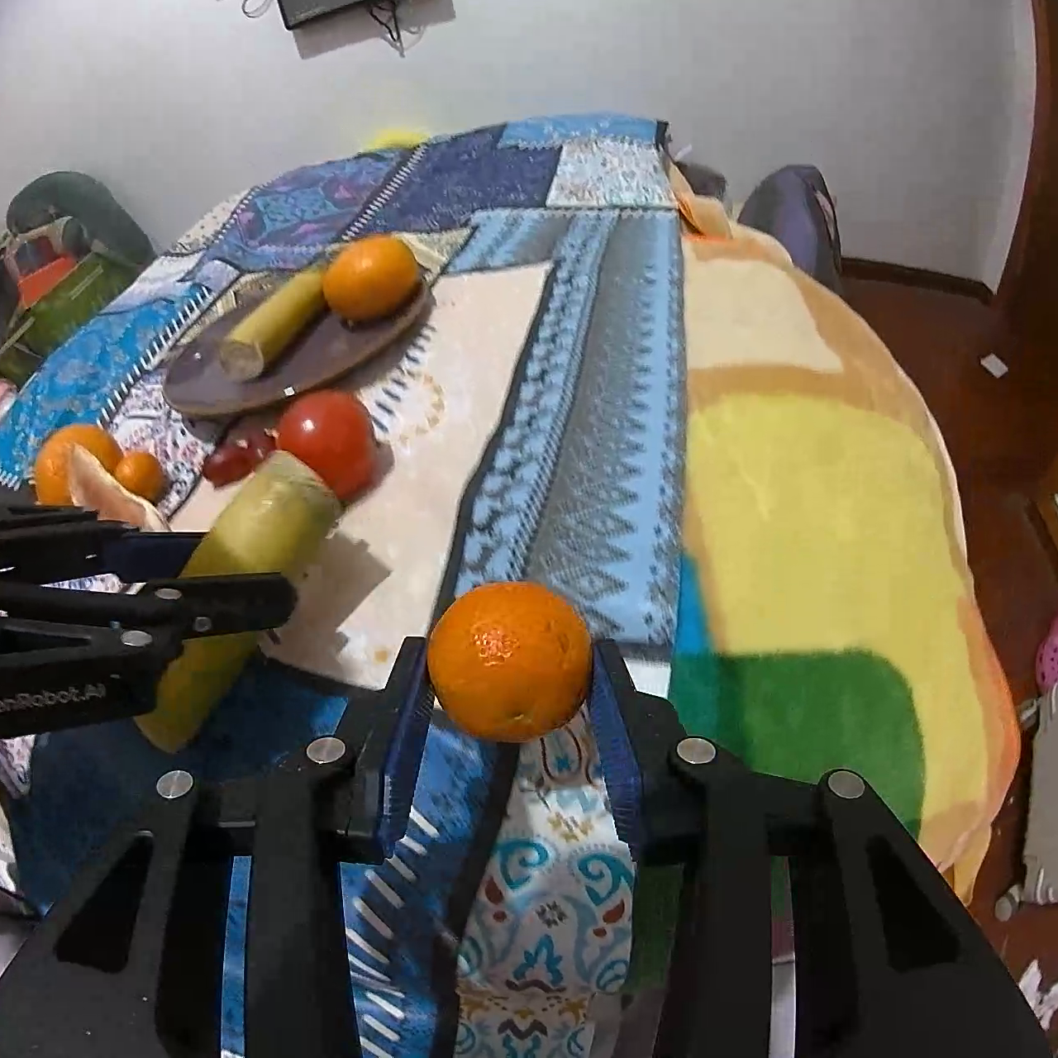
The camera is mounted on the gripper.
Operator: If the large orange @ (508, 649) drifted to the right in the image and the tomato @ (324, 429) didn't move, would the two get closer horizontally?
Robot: No.
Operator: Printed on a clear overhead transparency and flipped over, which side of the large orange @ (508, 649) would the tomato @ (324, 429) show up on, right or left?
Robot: Right.
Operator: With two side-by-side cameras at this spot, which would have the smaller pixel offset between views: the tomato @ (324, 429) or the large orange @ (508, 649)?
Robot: The tomato.
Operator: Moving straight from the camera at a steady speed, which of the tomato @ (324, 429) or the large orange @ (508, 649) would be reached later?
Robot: The tomato.
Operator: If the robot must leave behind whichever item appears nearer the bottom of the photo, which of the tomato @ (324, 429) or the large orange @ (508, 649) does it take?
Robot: The tomato.
